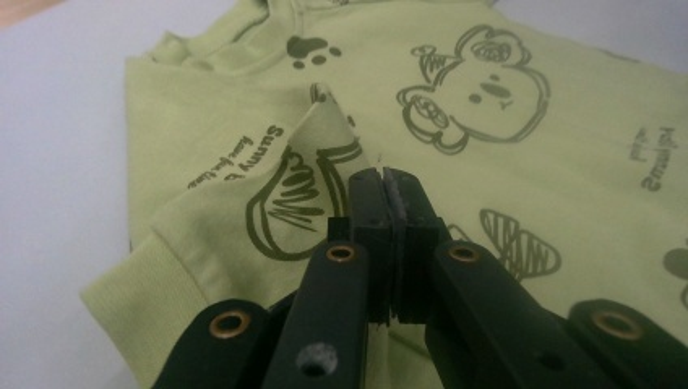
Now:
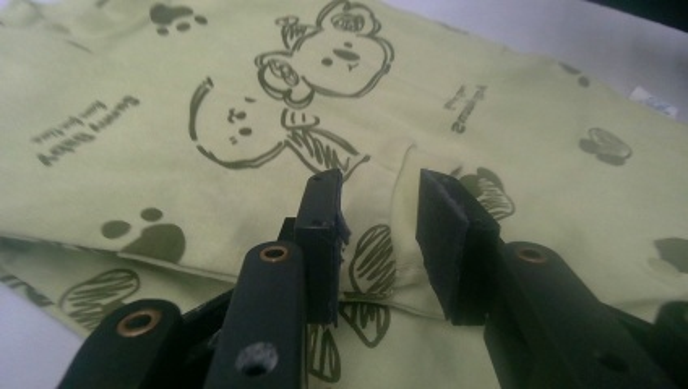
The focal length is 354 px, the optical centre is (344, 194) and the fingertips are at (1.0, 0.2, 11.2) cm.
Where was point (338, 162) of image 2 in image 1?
[506, 225]
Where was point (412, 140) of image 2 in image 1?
[592, 198]
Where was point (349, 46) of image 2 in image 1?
[496, 79]
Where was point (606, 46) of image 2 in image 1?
out of view
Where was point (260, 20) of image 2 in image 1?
[395, 50]
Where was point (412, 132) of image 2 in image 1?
[591, 188]
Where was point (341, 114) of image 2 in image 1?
[502, 163]
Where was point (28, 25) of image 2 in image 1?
[177, 62]
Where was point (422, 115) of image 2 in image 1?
[602, 168]
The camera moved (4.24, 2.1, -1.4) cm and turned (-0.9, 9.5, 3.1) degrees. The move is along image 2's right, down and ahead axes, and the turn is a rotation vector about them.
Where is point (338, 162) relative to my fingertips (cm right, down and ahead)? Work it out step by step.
Match in image 1: (506, 225)
Lens distortion: small
With the camera's turn undone = (506, 225) rotated by (0.9, -9.5, -3.1) degrees = (441, 211)
Parallax in x = 441 - 338 = 103 px
Pixels from centre = 441 - 344 = 97 px
Depth = (focal length * move right - pixels from centre * move ahead) / parallax = (354 * 4.24 - 97 * (-1.4)) / 103 = (1500.96 - (-135.8)) / 103 = 1636.76 / 103 = 15.9 cm
Right of the camera = (x - centre x) * depth / focal length = (338 - 344) * 15.9 / 354 = -0.3 cm
Down from the camera = (y - centre y) * depth / focal length = (162 - 194) * 15.9 / 354 = -1.4 cm
From the fingertips = (right, down, depth) - fingertips = (-0.3, -1.4, 15.9) - (1.0, 0.2, 11.2) = (-1.3, -1.6, 4.7) cm
Between the fingers? no
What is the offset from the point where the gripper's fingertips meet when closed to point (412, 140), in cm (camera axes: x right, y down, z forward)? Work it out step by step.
Match in image 1: (592, 198)
Lens distortion: small
With the camera's turn undone = (592, 198) rotated by (0.9, -9.5, -3.1) degrees = (513, 182)
Parallax in x = 513 - 412 = 101 px
Pixels from centre = 513 - 344 = 169 px
Depth = (focal length * move right - pixels from centre * move ahead) / parallax = (354 * 4.24 - 169 * (-1.4)) / 101 = (1500.96 - (-236.6)) / 101 = 1737.56 / 101 = 17.2 cm
Right of the camera = (x - centre x) * depth / focal length = (412 - 344) * 17.2 / 354 = 3.3 cm
Down from the camera = (y - centre y) * depth / focal length = (140 - 194) * 17.2 / 354 = -2.6 cm
From the fingertips = (right, down, depth) - fingertips = (3.3, -2.6, 17.2) - (1.0, 0.2, 11.2) = (2.3, -2.8, 6.0) cm
Between the fingers? no
